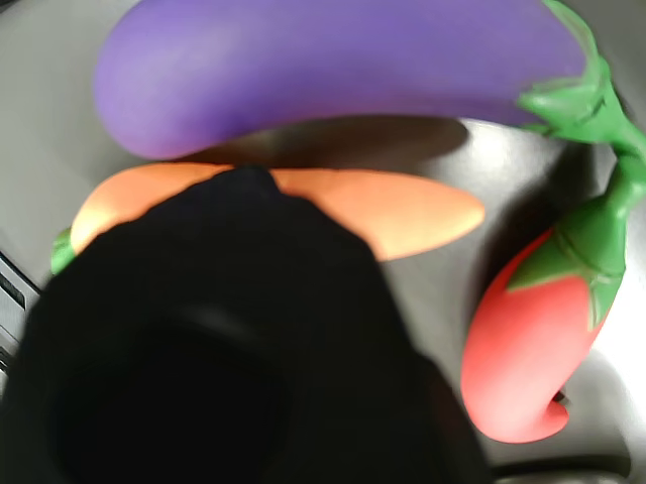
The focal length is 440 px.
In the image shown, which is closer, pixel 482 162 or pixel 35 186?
pixel 482 162

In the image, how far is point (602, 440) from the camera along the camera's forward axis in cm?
16.9

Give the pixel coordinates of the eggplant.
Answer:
[333,62]

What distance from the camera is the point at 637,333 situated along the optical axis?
0.411ft

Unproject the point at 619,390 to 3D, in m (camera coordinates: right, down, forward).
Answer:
(0.140, 0.067, 0.145)

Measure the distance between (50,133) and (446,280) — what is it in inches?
5.92

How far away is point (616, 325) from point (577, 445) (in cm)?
9.7

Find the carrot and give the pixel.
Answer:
[404,207]

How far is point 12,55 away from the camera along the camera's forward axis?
117 millimetres

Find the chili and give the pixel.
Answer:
(530, 348)

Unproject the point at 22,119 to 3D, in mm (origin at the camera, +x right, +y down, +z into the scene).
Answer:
(-114, -50, 132)

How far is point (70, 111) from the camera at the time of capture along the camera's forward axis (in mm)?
127

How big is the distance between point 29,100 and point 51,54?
2.3cm

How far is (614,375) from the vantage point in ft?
0.46

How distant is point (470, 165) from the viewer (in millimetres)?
111

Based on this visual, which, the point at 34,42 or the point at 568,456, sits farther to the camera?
the point at 568,456

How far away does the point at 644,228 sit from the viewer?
103mm

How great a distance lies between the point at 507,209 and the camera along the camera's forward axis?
115 millimetres
